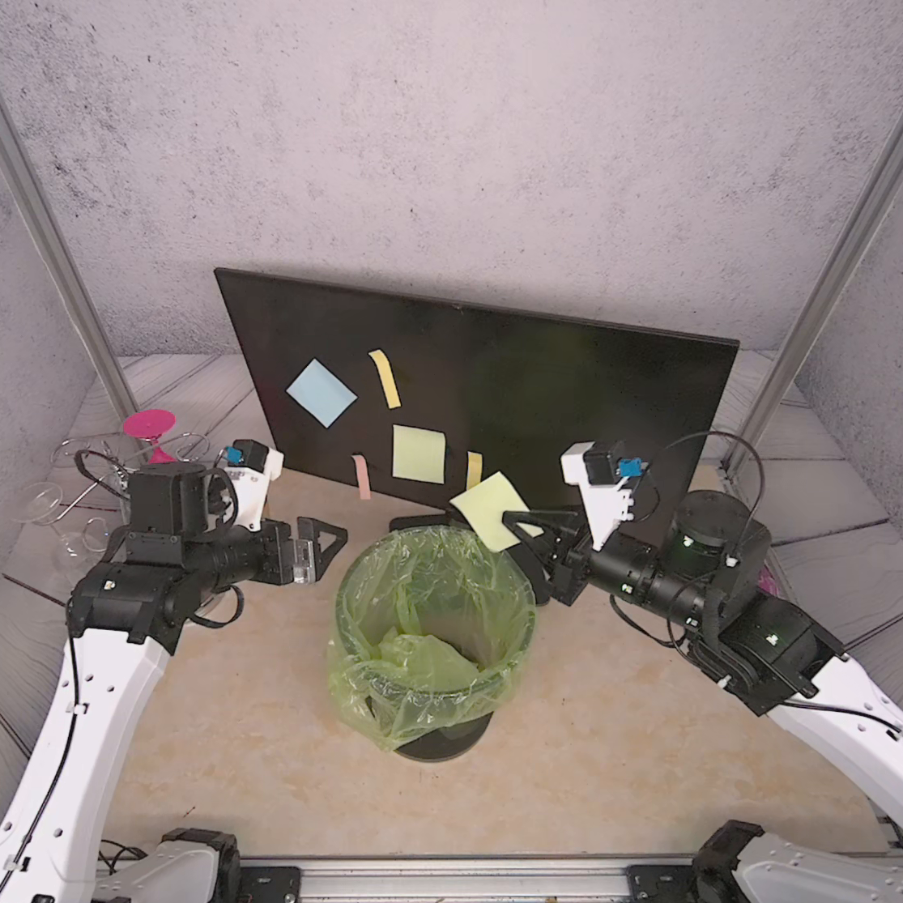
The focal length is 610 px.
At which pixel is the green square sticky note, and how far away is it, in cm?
(419, 453), 82.9 cm
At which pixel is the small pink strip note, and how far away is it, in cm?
(364, 481), 93.2 cm
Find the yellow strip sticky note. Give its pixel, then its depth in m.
(392, 394), 0.772 m
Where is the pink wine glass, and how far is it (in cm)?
(151, 423), 91.0 cm
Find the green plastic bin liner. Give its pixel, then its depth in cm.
(434, 622), 88.3 cm
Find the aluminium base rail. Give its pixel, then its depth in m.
(287, 901), 0.740 m
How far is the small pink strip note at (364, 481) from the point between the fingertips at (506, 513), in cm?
35.4
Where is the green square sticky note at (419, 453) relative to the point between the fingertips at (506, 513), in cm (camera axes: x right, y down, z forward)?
-8.7, -8.0, 20.4
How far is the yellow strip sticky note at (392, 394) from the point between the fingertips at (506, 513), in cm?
24.2
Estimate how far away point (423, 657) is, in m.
0.70
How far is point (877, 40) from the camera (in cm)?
74.4
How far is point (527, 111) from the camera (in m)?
0.80
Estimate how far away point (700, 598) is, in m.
0.51
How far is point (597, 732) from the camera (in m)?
0.89
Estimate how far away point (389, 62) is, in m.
0.76
